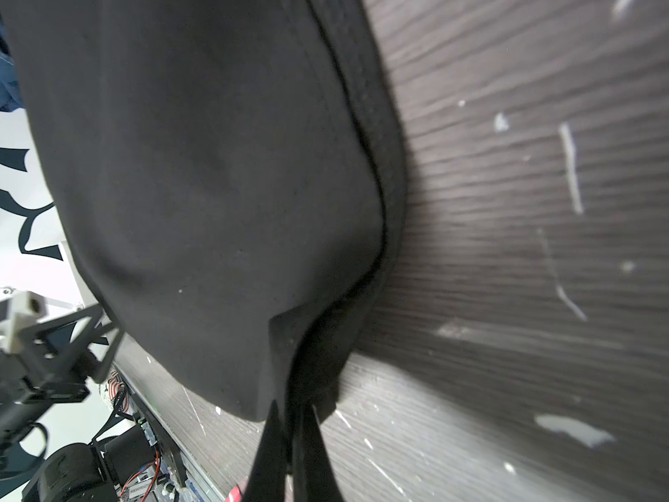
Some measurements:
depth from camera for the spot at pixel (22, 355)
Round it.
That's 25 cm.
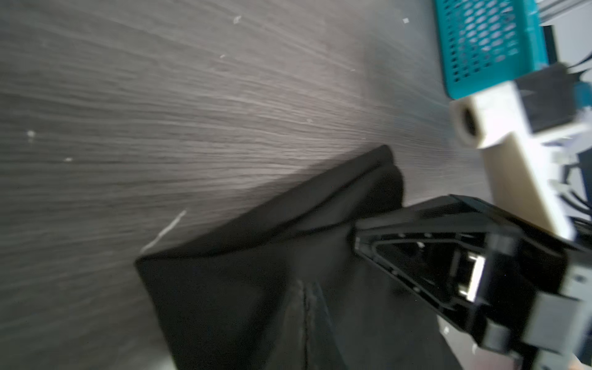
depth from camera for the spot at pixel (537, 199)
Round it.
That's 12 cm.
